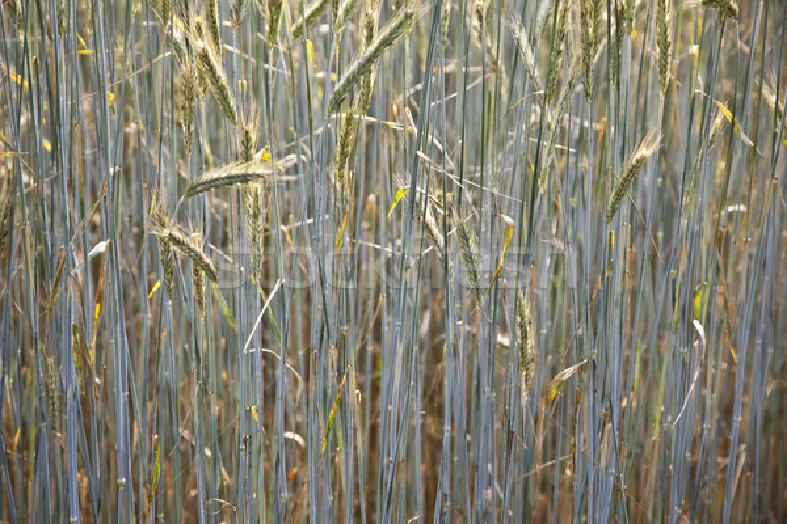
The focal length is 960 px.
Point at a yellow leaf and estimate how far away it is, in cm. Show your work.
Location: (504, 249)
Endpoints: (485, 299), (510, 218)
Size in pixels = √((510 - 485)² + (299 - 218)²) = 85 px
True size ≈ 7.9 cm
Distance from the camera = focal length × true size / size in pixels = 960 × 7.9 / 85 = 89.2 cm
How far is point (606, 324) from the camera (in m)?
0.952
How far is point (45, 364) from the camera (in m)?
0.968
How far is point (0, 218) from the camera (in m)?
0.897
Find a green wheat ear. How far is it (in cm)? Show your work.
Location: (631, 173)
Endpoints: (606, 220), (653, 134)
Size in pixels = √((653 - 606)² + (220 - 134)²) = 98 px
True size ≈ 9.0 cm
Distance from the camera = focal length × true size / size in pixels = 960 × 9.0 / 98 = 88.2 cm
